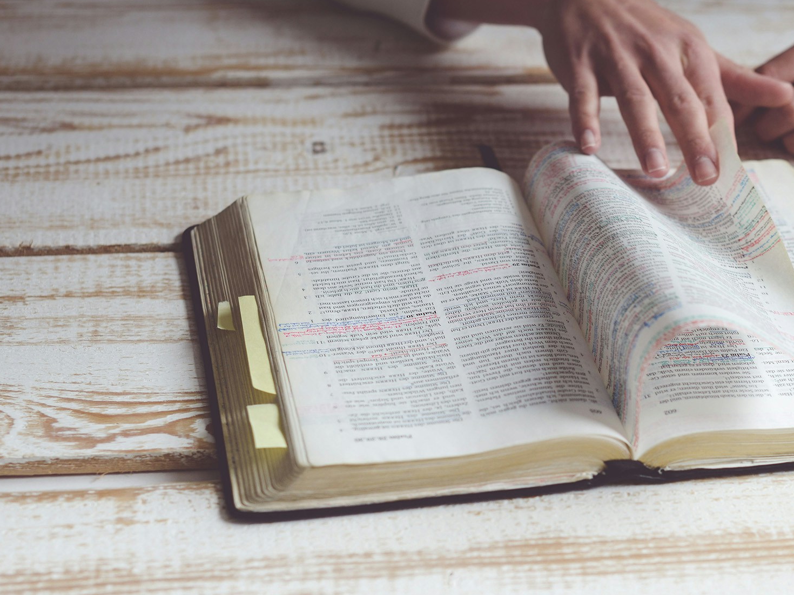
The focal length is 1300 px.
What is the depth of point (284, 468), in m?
0.516
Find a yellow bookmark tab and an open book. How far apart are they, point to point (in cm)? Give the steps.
Yellow bookmark tab: at (256, 346), depth ≈ 54.8 cm
Open book: at (553, 330), depth ≈ 56.0 cm
Difference in the image plane ≈ 12.6 cm
Depth difference = 56.0 - 54.8 = 1.2 cm
Total distance = √(difference in the image plane² + depth difference²) = √(12.6² + 1.2²) = 12.7 cm
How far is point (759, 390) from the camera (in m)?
0.539
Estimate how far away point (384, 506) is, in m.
0.520
